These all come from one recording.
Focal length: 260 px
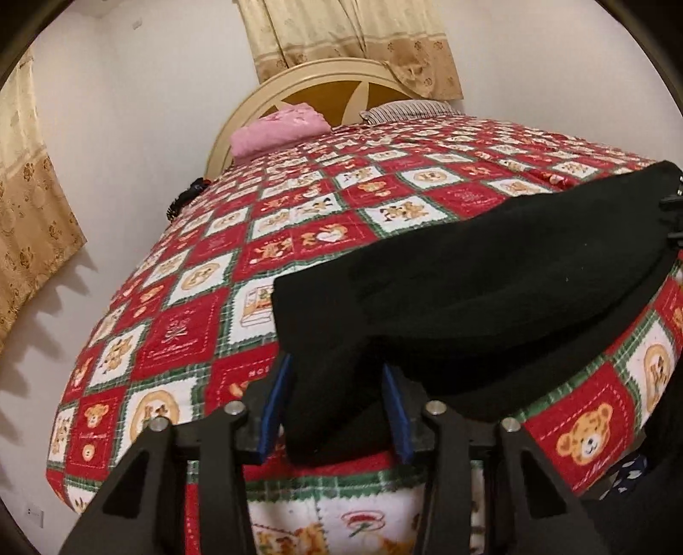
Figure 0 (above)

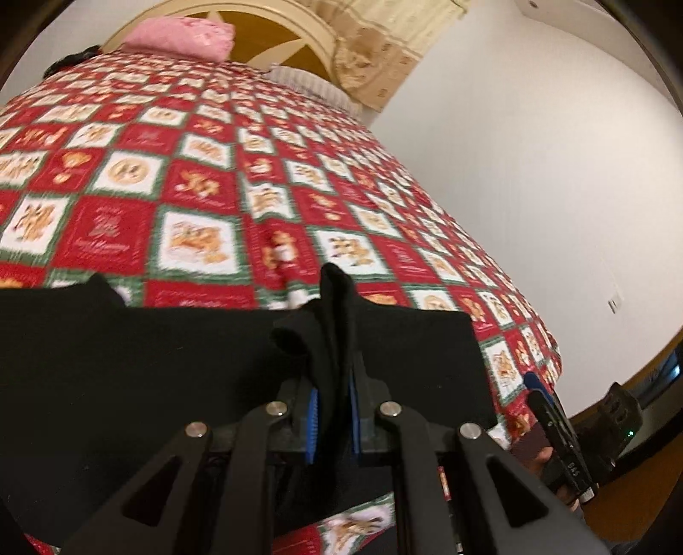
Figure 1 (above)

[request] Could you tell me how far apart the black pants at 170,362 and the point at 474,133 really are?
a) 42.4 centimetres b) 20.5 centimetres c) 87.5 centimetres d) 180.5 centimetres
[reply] d
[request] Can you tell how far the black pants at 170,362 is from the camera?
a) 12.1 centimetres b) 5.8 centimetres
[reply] a
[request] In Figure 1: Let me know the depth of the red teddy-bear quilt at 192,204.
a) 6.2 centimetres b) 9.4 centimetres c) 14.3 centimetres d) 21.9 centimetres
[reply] d
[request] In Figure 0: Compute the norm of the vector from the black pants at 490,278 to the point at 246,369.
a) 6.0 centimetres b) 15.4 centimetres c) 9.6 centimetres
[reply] b
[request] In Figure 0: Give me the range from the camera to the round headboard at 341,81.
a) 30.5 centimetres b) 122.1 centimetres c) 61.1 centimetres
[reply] b
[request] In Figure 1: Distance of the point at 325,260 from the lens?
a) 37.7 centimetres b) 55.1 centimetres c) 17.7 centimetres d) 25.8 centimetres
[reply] d
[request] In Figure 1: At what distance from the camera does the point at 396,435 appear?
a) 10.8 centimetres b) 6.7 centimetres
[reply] b
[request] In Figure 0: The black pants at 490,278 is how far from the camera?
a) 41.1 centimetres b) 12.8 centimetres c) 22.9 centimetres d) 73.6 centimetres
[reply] b
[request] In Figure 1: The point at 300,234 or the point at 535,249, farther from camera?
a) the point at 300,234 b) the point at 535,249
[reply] b
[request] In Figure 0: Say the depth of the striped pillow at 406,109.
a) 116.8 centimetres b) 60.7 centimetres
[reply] a
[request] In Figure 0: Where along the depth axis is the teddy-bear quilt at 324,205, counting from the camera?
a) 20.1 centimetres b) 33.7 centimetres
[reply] b
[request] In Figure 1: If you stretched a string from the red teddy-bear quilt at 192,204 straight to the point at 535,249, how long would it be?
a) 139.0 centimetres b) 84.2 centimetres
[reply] a
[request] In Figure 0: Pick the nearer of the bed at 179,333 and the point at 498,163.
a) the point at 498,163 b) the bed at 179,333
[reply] b
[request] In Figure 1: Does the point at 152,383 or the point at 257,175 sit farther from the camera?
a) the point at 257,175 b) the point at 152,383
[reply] a
